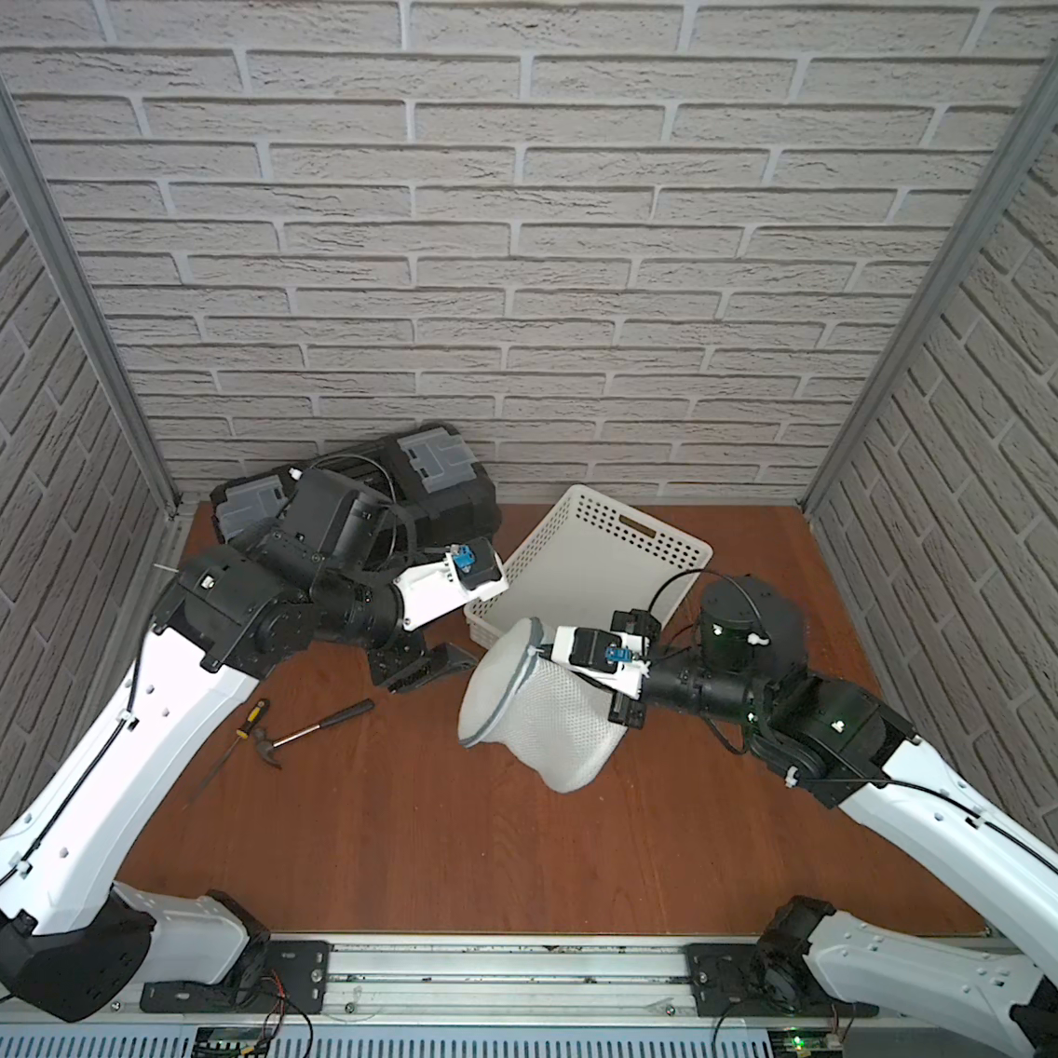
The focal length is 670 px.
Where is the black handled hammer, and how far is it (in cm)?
(264, 743), 92.5 cm
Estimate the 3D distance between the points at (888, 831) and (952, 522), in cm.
63.7
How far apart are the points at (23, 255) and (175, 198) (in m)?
0.205
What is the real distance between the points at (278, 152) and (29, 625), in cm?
67.0
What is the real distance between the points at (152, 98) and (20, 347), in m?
0.337
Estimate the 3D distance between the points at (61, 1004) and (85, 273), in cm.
90.2
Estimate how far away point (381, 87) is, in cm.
76.6
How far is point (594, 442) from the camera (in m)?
1.177
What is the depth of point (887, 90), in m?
0.772
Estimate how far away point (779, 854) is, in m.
0.849
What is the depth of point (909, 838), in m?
0.460
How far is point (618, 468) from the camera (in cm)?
122.4
